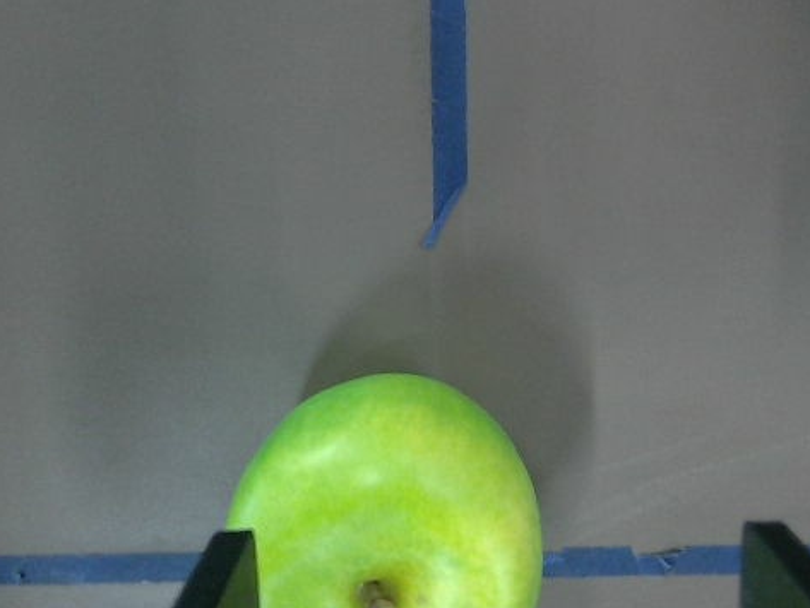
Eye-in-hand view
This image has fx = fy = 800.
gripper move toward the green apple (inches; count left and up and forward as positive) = 0.9, 0.0, 0.6
